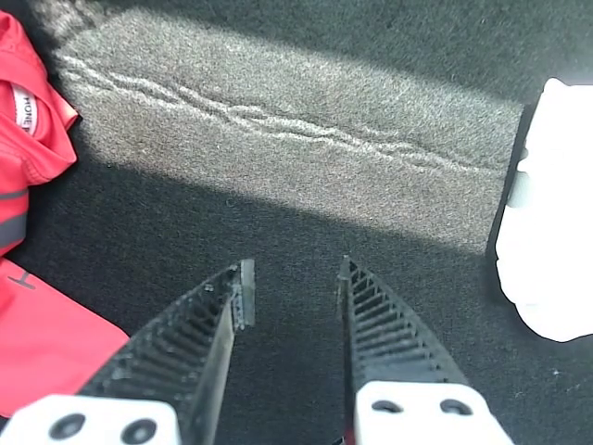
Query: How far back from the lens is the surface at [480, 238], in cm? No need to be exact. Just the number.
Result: 24
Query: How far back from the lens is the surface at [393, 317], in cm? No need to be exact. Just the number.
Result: 11
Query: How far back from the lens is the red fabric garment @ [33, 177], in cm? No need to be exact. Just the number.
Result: 21
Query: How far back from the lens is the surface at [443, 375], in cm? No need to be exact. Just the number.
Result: 9
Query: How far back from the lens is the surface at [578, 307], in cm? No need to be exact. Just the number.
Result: 26
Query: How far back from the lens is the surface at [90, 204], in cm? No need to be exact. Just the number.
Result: 23
